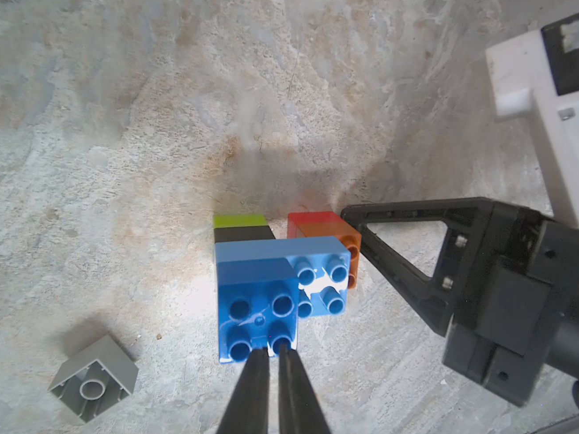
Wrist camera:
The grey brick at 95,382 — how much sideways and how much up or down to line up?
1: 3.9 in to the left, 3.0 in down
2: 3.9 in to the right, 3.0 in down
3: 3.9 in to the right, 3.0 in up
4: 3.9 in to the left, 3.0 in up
1
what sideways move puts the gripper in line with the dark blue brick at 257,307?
0.3 in to the left.
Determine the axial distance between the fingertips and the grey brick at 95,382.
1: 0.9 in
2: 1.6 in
2
